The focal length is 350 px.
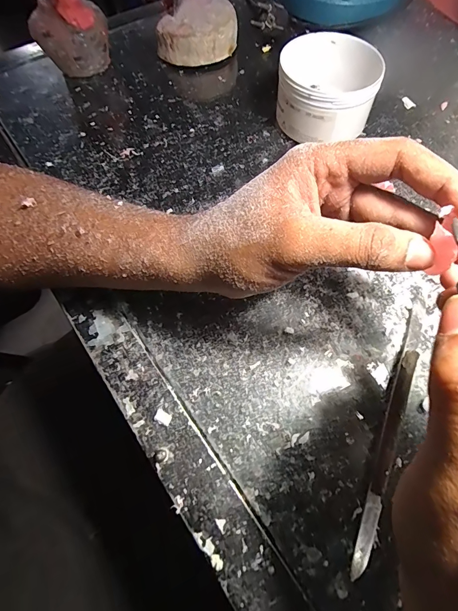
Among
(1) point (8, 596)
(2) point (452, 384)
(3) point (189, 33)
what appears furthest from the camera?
(3) point (189, 33)

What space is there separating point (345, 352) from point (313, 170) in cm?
13.4

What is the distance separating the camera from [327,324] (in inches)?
9.82

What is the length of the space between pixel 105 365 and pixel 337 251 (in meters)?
0.178

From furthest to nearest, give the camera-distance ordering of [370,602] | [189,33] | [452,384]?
[189,33]
[370,602]
[452,384]

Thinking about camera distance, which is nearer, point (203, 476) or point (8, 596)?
point (203, 476)

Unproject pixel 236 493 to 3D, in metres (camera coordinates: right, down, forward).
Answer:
(0.006, 0.107, 0.218)

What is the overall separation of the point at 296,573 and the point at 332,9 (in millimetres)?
529

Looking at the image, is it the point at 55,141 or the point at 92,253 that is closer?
the point at 92,253

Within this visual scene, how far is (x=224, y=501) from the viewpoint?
0.217 metres

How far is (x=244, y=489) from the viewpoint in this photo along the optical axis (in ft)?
0.716

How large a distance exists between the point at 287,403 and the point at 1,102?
16.56 inches

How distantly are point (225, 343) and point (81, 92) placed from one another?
326mm

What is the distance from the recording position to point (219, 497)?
0.218m

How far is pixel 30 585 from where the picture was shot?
0.294m

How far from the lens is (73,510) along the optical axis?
0.391 metres

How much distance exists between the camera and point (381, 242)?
14.1cm

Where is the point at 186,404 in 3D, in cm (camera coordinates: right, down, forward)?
(-2.7, 6.2, 23.8)

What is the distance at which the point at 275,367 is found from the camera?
241 millimetres

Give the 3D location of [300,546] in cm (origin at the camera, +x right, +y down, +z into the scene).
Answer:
(4.1, 13.0, 20.6)

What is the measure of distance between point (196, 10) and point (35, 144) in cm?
23.1

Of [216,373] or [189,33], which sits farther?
[189,33]

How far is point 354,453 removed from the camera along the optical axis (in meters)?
0.219
